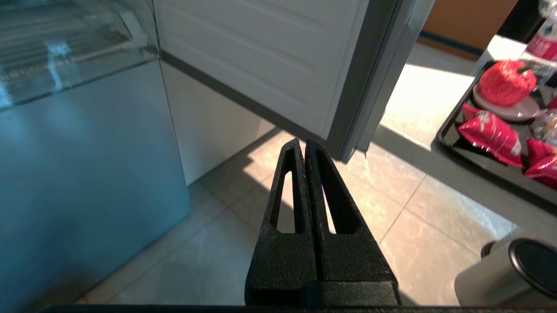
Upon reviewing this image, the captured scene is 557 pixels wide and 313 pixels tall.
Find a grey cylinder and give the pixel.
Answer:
[513,274]

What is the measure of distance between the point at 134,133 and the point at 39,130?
0.711 feet

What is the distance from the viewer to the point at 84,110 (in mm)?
651

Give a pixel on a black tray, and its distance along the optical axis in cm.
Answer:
[453,130], 43.0 cm

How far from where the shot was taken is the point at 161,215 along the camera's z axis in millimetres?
1091

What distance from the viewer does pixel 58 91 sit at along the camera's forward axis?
0.589 metres

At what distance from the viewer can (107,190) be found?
828 mm

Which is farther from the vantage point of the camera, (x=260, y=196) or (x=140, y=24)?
(x=260, y=196)

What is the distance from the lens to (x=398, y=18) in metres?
0.284

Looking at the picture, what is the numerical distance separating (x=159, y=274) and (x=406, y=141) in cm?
101.9

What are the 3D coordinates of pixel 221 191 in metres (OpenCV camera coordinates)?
(-0.276, 0.160, 1.363)

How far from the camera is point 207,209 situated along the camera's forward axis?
4.242 feet

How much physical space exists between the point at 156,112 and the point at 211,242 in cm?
61.7

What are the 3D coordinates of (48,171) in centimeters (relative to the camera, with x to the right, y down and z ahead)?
(-54.0, 2.9, 66.4)

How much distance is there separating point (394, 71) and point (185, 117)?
82.1 cm

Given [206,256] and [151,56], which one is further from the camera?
[206,256]

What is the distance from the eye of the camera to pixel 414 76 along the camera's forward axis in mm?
567

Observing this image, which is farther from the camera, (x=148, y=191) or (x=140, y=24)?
(x=148, y=191)

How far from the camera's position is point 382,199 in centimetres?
147.4
